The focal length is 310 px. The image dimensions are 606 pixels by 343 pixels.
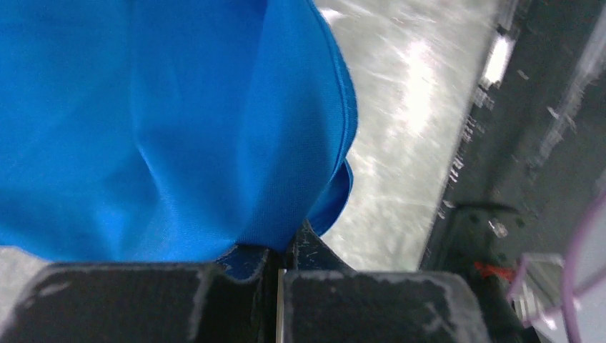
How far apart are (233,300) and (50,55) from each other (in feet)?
0.909

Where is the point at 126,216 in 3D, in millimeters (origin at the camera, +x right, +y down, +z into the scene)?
(-161, 40, 281)

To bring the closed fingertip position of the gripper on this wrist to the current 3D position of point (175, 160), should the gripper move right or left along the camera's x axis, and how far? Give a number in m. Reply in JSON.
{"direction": "left", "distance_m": 0.094}

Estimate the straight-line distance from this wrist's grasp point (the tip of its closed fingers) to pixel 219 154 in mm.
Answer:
110

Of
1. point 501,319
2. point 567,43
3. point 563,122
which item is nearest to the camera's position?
point 567,43

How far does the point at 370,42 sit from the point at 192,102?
135mm

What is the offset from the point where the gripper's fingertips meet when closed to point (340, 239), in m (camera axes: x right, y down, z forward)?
(0.043, 0.046, 0.147)

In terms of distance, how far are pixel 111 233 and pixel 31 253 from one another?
8.1 centimetres

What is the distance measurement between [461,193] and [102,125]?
30.7 cm

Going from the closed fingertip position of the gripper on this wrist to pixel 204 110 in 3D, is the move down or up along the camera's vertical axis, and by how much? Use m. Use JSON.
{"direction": "up", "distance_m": 0.064}

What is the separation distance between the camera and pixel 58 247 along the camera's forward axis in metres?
0.291

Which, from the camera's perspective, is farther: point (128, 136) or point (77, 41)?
point (128, 136)

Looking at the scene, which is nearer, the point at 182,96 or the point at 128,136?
the point at 182,96

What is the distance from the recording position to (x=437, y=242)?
287 mm

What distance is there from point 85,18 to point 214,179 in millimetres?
145

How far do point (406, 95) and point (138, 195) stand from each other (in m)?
0.242

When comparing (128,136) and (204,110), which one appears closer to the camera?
(204,110)

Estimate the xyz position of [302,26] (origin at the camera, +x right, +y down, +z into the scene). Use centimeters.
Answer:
(0.0, -7.7, 16.0)

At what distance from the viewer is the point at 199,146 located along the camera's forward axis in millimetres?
238

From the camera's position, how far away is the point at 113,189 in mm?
275

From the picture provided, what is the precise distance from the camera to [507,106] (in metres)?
0.228

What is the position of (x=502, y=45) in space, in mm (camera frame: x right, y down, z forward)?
(138, -88, 209)

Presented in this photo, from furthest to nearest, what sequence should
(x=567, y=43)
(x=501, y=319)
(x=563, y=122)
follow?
(x=501, y=319) > (x=563, y=122) > (x=567, y=43)

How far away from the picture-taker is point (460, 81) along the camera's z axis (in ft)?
0.731

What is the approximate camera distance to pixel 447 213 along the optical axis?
0.273m

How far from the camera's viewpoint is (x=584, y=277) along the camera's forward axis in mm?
296

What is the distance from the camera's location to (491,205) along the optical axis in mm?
266
